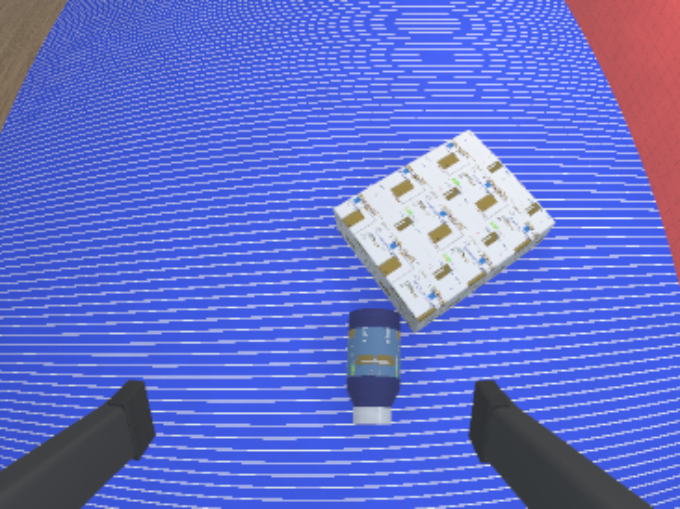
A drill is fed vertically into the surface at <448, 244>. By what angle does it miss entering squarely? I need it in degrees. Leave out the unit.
0
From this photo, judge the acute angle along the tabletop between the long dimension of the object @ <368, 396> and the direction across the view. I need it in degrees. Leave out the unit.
88
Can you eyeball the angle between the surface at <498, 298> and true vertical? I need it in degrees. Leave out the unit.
90
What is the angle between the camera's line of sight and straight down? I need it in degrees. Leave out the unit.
24
